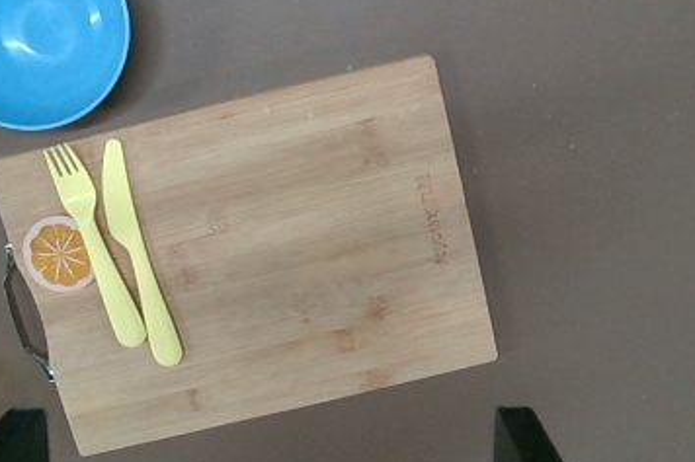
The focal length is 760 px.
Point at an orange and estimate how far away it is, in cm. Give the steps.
Pixel: (55, 256)
Edges: (46, 220), (64, 292)
Size in the image = √((64 − 46)² + (292 − 220)²) = 74 px
Actual size ≈ 5.4 cm
Depth = focal length × actual size / size in the image = 760 × 5.4 / 74 = 55.5 cm
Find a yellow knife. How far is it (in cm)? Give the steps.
Pixel: (116, 190)
Edges: (105, 153), (168, 366)
Size in the image = √((168 − 105)² + (366 − 153)²) = 222 px
Actual size ≈ 16.4 cm
Depth = focal length × actual size / size in the image = 760 × 16.4 / 222 = 56.1 cm
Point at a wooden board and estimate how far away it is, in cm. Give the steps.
Pixel: (303, 207)
Edges: (38, 306), (466, 207)
Size in the image = √((466 − 38)² + (306 − 207)²) = 439 px
Actual size ≈ 32.0 cm
Depth = focal length × actual size / size in the image = 760 × 32.0 / 439 = 55.4 cm
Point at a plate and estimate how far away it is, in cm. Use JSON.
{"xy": [26, 24], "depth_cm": 51.9}
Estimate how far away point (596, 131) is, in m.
0.554
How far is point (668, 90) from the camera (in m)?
0.551
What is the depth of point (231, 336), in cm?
55.9
